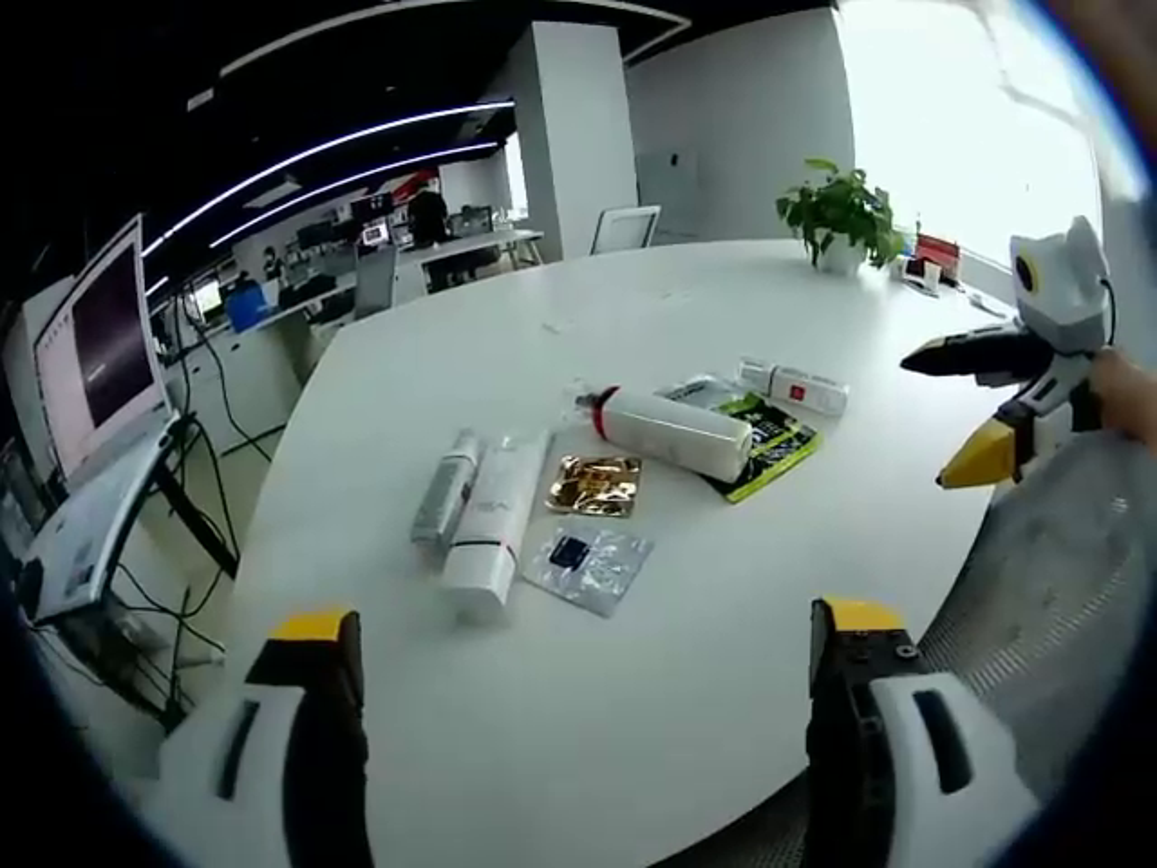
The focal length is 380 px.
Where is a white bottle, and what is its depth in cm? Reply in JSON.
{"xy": [705, 442], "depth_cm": 27.0}
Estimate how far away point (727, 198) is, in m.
2.504
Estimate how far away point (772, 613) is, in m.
0.184
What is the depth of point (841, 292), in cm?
69.4
